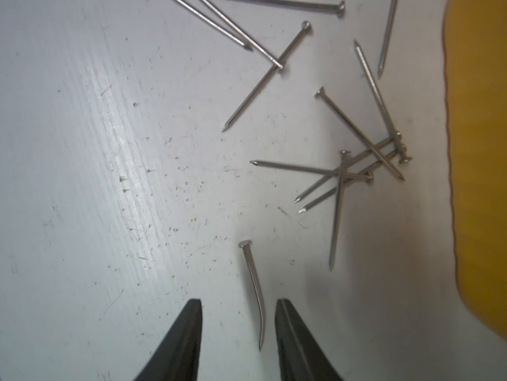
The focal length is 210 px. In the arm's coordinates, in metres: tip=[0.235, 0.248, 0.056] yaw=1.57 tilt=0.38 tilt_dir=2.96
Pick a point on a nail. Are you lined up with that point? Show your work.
Nail: at (244, 243)
Where the gripper would land: (233, 265)
Offset right in the picture ≈ 0.007 m
Offset up in the picture ≈ 0.014 m
Picture right, in the arm's axes = (cos(yaw), sin(yaw)) = (cos(1.57), sin(1.57)) = (0.001, 1.000)
Picture up, in the arm's axes = (-sin(yaw), cos(yaw)) = (-1.000, 0.001)
Move = offset right × picture right + offset up × picture up = 0.007 × (0.001, 1.000) + 0.014 × (-1.000, 0.001) = (-0.014, 0.007) m
New position = tip + move = (0.235, 0.248) + (-0.014, 0.007) = (0.221, 0.255) m
Length of the move = √((-0.014)² + 0.007²) = 0.016 m
Lined up (within 0.02 m)? 0.016 < 0.02, so yes
